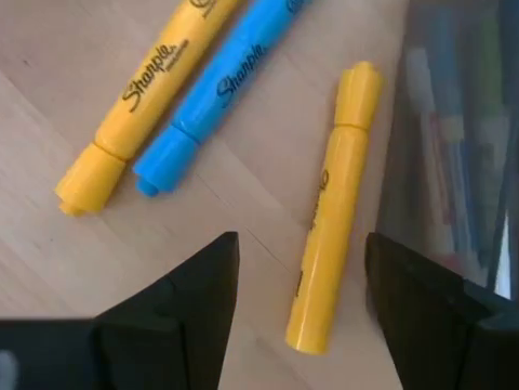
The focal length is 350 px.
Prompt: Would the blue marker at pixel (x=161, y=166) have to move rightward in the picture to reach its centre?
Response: yes

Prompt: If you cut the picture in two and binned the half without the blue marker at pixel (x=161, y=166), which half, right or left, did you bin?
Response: right

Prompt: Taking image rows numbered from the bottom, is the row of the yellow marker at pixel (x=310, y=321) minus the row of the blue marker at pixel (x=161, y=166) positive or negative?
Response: negative

